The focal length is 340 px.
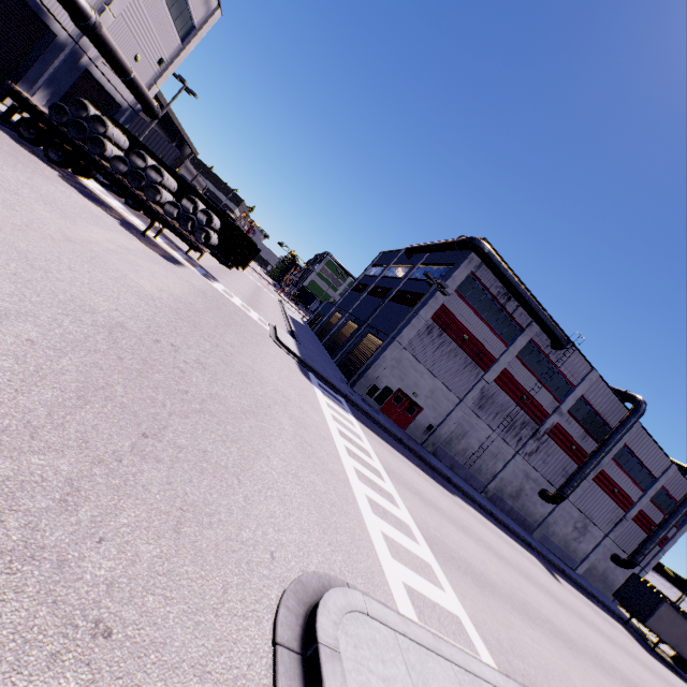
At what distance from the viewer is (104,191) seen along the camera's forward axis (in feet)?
65.3

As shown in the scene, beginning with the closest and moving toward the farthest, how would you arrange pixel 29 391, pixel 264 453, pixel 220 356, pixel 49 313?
pixel 29 391, pixel 49 313, pixel 264 453, pixel 220 356

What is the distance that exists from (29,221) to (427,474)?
20.1m

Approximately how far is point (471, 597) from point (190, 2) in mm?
35543

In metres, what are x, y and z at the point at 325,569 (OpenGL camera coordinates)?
(-0.28, -3.54, -5.38)

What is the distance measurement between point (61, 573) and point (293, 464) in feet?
17.0

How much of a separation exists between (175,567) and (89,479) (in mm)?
1309

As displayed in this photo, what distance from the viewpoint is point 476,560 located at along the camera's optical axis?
39.9 ft

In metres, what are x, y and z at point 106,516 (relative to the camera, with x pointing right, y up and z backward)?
(-2.38, -1.75, -3.46)

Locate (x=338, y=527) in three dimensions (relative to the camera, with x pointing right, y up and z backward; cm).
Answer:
(-10, -365, -682)

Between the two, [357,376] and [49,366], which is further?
[357,376]

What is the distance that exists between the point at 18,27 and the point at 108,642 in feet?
82.6

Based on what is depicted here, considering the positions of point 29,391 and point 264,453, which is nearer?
point 29,391

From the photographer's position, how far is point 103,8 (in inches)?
713

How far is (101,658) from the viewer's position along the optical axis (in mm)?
2518

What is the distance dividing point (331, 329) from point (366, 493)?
3272cm

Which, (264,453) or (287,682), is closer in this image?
(287,682)

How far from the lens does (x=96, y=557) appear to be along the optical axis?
3.07 metres

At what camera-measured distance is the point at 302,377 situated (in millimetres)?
16828

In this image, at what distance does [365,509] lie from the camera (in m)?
8.63

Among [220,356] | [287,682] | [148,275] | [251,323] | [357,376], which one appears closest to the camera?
[287,682]

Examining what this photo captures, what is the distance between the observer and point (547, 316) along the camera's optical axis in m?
28.1

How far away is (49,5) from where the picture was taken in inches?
629
